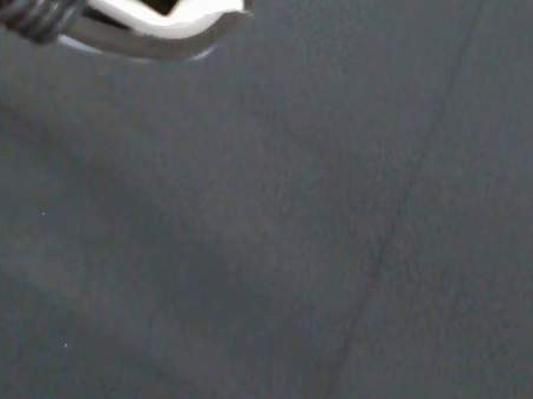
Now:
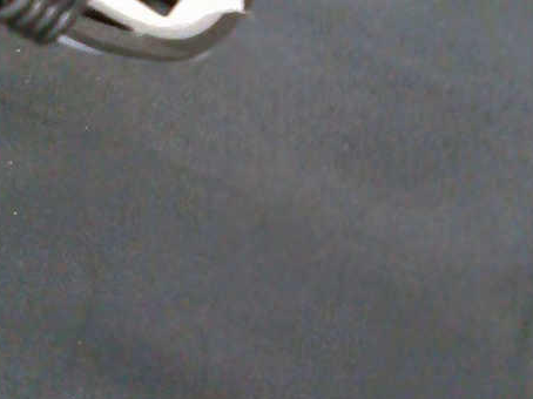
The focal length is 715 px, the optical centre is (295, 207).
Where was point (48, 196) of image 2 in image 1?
[67, 205]
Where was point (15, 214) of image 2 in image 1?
[44, 213]
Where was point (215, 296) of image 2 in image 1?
[163, 292]
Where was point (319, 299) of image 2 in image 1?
[227, 306]
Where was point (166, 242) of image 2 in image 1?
[137, 250]
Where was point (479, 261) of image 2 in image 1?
[329, 298]
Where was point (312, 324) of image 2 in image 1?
[220, 321]
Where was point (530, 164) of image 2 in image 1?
[372, 242]
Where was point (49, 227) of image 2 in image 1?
[65, 226]
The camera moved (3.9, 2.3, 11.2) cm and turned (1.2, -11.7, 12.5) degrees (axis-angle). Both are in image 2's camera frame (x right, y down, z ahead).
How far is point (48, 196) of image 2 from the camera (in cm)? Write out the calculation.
Match in image 1: (67, 205)
Lens distortion: small
With the camera's turn undone = (67, 205) rotated by (-1.2, 11.7, -12.5) degrees = (225, 252)
Disparity in x = 225 - 48 = 177 px
Pixels from centre = 225 - 295 = -70 px
Depth = (focal length * move right - pixels from centre * move ahead) / disparity = (715 * 3.9 - (-70) * 11.2) / 177 = (2788.5 - (-784)) / 177 = 3572.5 / 177 = 20.2 cm
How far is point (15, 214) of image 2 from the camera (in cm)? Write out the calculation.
Match in image 1: (44, 213)
Lens distortion: small
With the camera's turn undone = (44, 213) rotated by (-1.2, 11.7, -12.5) degrees = (206, 264)
Disparity in x = 206 - 15 = 191 px
Pixels from centre = 206 - 295 = -89 px
Depth = (focal length * move right - pixels from centre * move ahead) / disparity = (715 * 3.9 - (-89) * 11.2) / 191 = (2788.5 - (-996.8)) / 191 = 3785.3 / 191 = 19.8 cm
